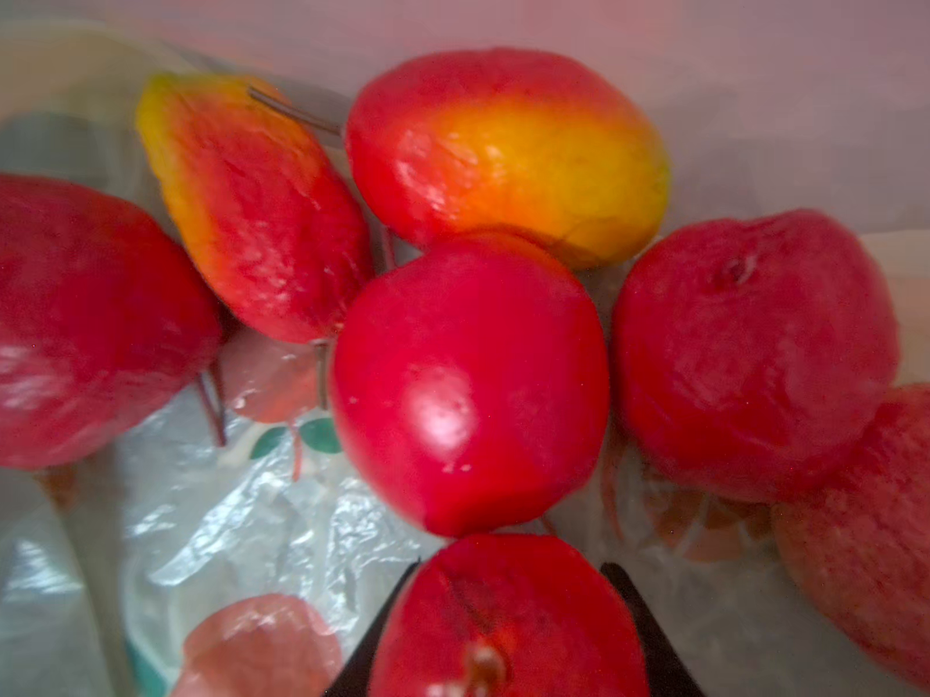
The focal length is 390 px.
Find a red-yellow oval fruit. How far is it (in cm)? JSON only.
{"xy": [497, 136], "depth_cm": 8.7}
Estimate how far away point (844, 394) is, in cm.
7.5
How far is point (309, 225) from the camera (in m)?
0.098
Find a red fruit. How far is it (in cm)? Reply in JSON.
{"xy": [757, 330], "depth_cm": 7.6}
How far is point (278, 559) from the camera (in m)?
0.111
